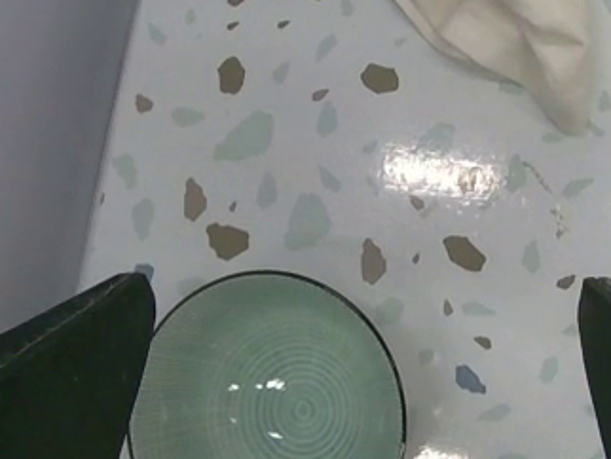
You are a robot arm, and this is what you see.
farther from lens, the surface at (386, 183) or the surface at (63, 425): the surface at (386, 183)
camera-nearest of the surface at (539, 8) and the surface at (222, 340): the surface at (539, 8)
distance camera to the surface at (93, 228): 39.0 centimeters
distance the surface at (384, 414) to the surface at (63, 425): 20.9 centimeters
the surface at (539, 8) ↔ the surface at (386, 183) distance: 10.8 centimeters
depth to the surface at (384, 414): 30.8 centimeters
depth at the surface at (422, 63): 34.4 centimeters
